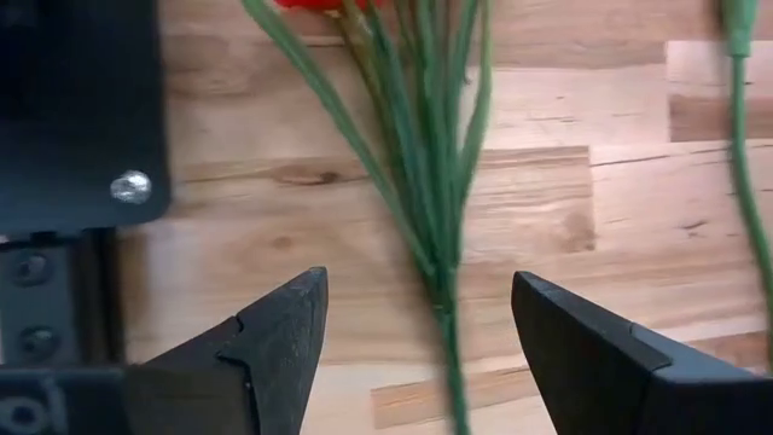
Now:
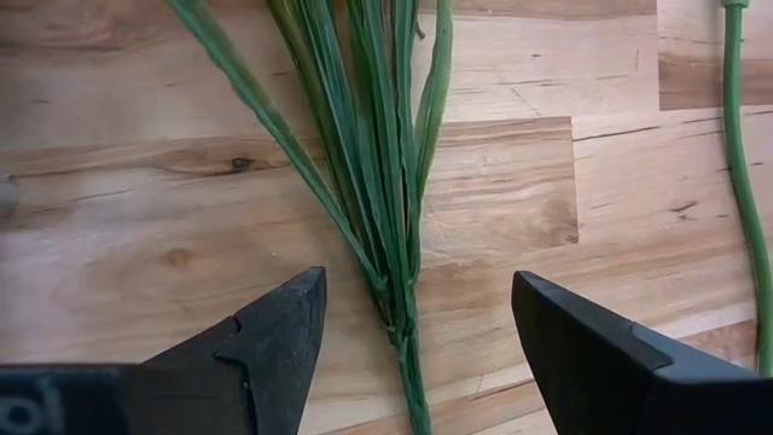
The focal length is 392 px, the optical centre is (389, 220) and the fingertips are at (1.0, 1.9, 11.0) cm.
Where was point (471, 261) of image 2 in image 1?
[503, 260]
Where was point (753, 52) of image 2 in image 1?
[757, 93]
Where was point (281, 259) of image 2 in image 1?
[357, 248]
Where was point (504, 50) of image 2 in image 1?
[533, 93]
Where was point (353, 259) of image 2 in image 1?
[409, 251]
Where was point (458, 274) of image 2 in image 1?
[492, 270]
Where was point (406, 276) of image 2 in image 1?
[450, 267]
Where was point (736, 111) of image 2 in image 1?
[742, 142]
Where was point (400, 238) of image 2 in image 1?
[446, 237]
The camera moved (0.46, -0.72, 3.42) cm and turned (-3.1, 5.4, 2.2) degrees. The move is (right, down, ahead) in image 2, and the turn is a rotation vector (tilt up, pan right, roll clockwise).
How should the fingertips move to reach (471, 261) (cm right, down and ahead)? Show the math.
Same point in image 1: (503, 260)
Lens distortion: small
Corrected for the turn = (503, 260) rotated by (3.1, -5.4, -2.2) degrees = (465, 234)
Disparity in y = 234 - 261 = -27 px
Pixels from centre = 234 - 220 = 14 px
Depth = (focal length * move down - pixels from centre * move ahead) / disparity = (392 * (-0.72) - 14 * 3.42) / (-27) = (-282.24 - 47.88) / (-27) = -330.12 / (-27) = 12.2 cm
Right of the camera = (x - centre x) * depth / focal length = (471 - 389) * 12.2 / 392 = 2.6 cm
Down from the camera = (y - centre y) * depth / focal length = (261 - 220) * 12.2 / 392 = 1.3 cm
From the fingertips = (right, down, depth) - fingertips = (2.6, 1.3, 12.2) - (1.0, 1.9, 11.0) = (1.6, -0.6, 1.2) cm
Between the fingers? maybe
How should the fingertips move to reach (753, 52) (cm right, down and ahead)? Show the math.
Same point in image 1: (757, 93)
Lens distortion: small
Corrected for the turn = (757, 93) rotated by (3.1, -5.4, -2.2) degrees = (694, 67)
Disparity in x = 694 - 753 = -59 px
Pixels from centre = 694 - 389 = 305 px
Depth = (focal length * move right - pixels from centre * move ahead) / disparity = (392 * 0.46 - 305 * 3.42) / (-59) = (180.32 - 1043.1) / (-59) = -862.78 / (-59) = 14.6 cm
Right of the camera = (x - centre x) * depth / focal length = (753 - 389) * 14.6 / 392 = 13.6 cm
Down from the camera = (y - centre y) * depth / focal length = (52 - 220) * 14.6 / 392 = -6.3 cm
From the fingertips = (right, down, depth) - fingertips = (13.6, -6.3, 14.6) - (1.0, 1.9, 11.0) = (12.6, -8.2, 3.6) cm
Between the fingers? no
